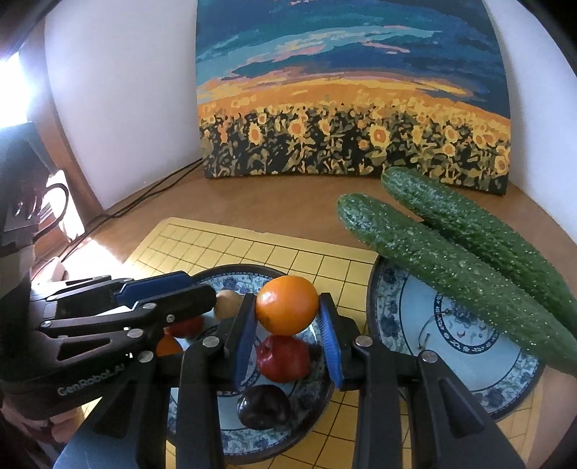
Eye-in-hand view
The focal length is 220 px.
What's the depth to the dark plum seen at <263, 406>?
Answer: 0.090 meters
Which of the cucumbers seen at <451, 267> or the fruit plate seen at <231, 278> is the shorter distance from the camera?
Answer: the cucumbers
Which is nearest the camera out of the spot at <212, 219> and the red fruit seen at <283, 359>?
Answer: the red fruit seen at <283, 359>
Note to self: check how much farther the spot at <348, 135> is from the camera than the held orange seen at <287, 305>.
Answer: 0.145 meters
What is the true 3D distance from the spot at <348, 135> to the dark plum seen at <263, 406>?
Answer: 0.286 meters
What's the range from the camera to the spot at <139, 388>?
Answer: 0.048 meters
What's the z-distance of the spot at <299, 108> from the camera?
Answer: 0.252 meters
the spot at <137, 261> further than 0.39 meters from cam
Answer: no
